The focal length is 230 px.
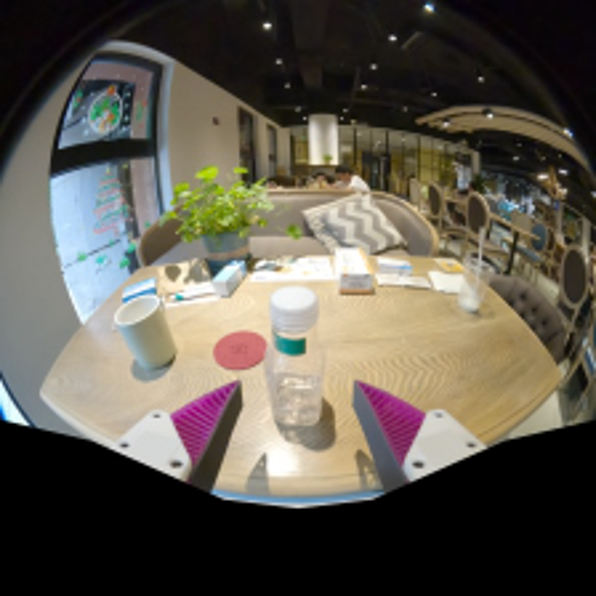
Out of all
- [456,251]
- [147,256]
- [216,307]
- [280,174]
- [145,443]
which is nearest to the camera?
[145,443]

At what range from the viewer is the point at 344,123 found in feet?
15.471

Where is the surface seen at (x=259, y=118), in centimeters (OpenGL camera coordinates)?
(-83.1, 380.5, -379.8)

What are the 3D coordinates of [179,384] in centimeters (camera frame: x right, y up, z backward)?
(-17.6, -12.9, -29.4)

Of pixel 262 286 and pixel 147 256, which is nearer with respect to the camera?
pixel 262 286

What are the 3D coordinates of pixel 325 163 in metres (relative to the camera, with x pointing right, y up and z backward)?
(0.605, 2.945, -4.510)

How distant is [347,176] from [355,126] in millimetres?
3715

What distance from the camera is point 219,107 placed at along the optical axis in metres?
2.126

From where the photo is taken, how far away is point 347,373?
0.314 m

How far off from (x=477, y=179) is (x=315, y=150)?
4.460 metres

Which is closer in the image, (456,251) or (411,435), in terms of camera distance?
(411,435)

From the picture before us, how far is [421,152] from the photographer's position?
15.844 ft

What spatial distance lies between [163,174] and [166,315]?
5.555ft

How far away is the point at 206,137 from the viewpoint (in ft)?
6.503

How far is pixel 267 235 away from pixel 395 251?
854 millimetres

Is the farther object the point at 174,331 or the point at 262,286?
the point at 262,286

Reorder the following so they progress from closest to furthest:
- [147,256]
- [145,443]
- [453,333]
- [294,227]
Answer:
[145,443], [453,333], [294,227], [147,256]

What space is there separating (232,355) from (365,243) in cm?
110.6

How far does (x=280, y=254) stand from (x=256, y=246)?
20.5 cm

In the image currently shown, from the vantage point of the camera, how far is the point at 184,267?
22.96 inches

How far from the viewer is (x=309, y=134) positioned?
4275 millimetres

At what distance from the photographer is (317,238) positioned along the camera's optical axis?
143.9 cm

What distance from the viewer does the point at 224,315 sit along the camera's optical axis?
449 mm
